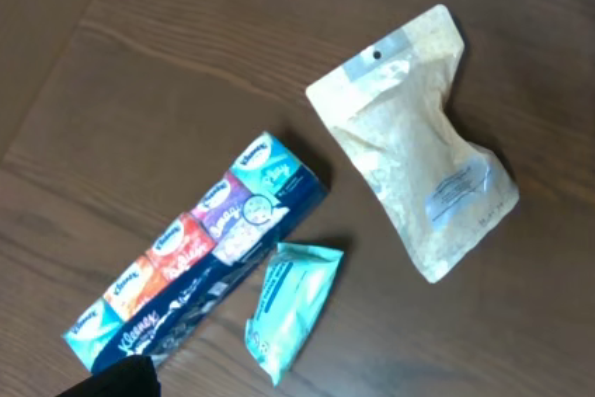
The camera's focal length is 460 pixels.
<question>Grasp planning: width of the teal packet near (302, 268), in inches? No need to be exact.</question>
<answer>About 2 inches.</answer>
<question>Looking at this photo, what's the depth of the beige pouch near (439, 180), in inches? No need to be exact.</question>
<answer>About 16 inches.</answer>
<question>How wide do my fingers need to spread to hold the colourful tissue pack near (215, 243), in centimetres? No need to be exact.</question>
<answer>About 8 centimetres.</answer>
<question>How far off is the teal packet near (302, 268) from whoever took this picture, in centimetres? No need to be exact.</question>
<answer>About 40 centimetres.</answer>
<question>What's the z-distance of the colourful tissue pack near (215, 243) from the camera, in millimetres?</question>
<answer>About 403 millimetres.</answer>
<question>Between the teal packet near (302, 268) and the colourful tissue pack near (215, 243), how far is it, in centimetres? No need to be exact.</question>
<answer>About 8 centimetres.</answer>
